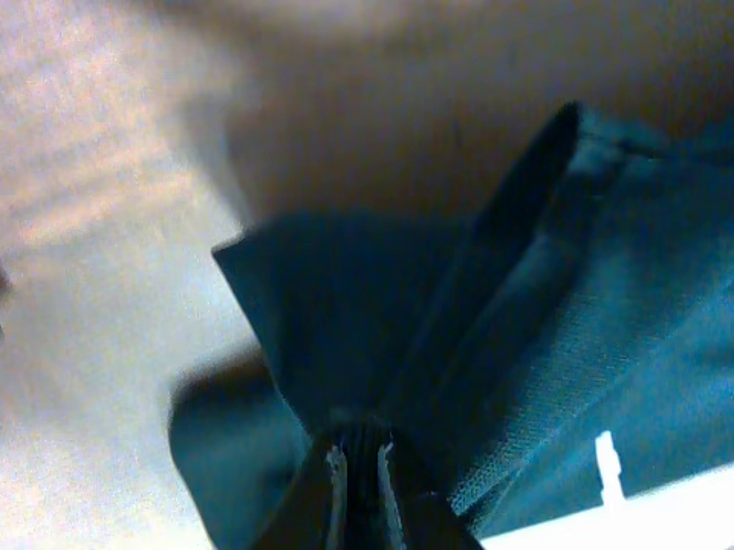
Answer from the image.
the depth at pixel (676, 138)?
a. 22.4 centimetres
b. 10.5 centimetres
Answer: a
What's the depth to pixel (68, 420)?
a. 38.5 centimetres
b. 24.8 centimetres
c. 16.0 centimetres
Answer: b
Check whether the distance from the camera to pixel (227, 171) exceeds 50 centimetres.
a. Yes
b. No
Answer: b
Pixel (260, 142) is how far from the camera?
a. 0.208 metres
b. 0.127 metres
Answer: a
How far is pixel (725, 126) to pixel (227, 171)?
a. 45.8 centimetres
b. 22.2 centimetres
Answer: b
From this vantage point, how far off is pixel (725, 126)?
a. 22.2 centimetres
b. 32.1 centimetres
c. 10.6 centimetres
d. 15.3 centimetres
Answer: a
